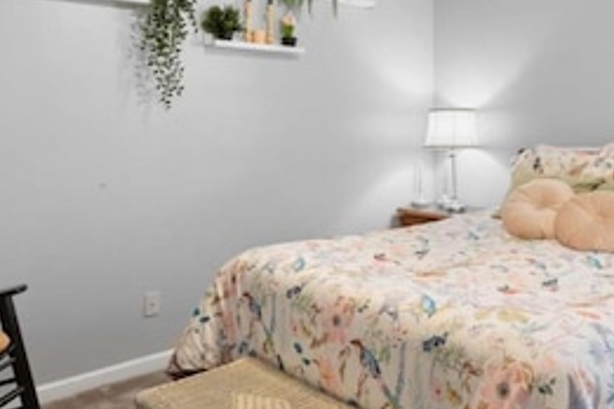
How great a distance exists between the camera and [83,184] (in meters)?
3.31

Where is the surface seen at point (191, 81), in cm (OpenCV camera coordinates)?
(-58, -66, 352)

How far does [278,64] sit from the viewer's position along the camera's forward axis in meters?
3.80

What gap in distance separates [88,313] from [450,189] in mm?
2407

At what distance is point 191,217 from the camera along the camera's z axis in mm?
3631

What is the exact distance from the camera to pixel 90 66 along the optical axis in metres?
3.26

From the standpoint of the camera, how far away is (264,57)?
375 cm

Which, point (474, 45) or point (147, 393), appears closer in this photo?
point (147, 393)

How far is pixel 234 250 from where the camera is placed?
3796 mm

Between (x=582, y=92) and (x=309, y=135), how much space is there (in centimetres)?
167

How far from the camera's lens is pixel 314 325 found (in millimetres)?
2122

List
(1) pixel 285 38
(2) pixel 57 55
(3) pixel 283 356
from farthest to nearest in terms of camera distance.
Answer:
(1) pixel 285 38, (2) pixel 57 55, (3) pixel 283 356

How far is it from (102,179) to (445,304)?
6.72 ft

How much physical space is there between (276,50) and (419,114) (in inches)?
52.1

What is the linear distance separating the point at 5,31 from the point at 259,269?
5.27 ft

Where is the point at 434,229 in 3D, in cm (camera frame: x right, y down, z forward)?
(62, 11, 307)

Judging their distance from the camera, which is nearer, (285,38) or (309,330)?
(309,330)

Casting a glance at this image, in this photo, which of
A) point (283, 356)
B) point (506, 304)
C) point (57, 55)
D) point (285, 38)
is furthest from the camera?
point (285, 38)

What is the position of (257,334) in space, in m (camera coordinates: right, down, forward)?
(-0.15, 0.44, 2.43)

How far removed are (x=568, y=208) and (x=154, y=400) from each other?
5.72 feet

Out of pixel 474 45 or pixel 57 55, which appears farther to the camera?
pixel 474 45

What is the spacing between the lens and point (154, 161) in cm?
348

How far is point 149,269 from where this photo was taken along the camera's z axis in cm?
354
